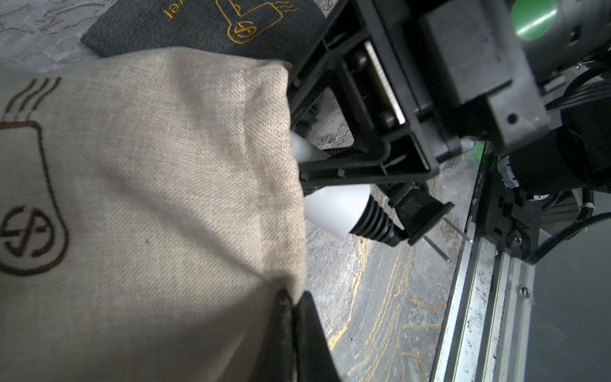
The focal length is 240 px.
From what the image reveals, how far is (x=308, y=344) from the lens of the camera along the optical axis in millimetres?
71

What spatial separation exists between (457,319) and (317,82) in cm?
26.5

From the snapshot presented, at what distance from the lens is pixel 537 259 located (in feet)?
0.94

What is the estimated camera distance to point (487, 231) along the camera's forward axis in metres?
0.28

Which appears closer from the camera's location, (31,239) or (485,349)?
(31,239)

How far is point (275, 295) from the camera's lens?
9.9cm

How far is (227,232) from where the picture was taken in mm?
95

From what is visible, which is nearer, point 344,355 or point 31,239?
point 31,239

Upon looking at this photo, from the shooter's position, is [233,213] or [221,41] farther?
[221,41]

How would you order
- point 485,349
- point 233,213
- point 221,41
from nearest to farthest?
point 233,213
point 221,41
point 485,349

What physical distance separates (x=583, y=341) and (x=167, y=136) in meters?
0.43

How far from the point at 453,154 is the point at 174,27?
0.798ft

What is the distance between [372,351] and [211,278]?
0.608 feet

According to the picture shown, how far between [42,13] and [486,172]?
1.665ft

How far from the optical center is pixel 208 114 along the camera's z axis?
0.09 m

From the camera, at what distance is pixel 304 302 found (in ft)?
0.29

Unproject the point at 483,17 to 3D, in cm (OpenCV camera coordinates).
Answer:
(5.8, -5.3, 7.7)

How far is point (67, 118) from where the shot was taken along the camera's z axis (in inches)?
3.64

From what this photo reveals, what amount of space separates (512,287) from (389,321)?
151 mm

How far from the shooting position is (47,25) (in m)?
0.21

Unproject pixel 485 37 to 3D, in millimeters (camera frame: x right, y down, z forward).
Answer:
(59, -48, 78)

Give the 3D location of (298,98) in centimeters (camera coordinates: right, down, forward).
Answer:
(-0.3, -3.7, 10.1)

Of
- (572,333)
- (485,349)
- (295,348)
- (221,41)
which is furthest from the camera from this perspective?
(572,333)
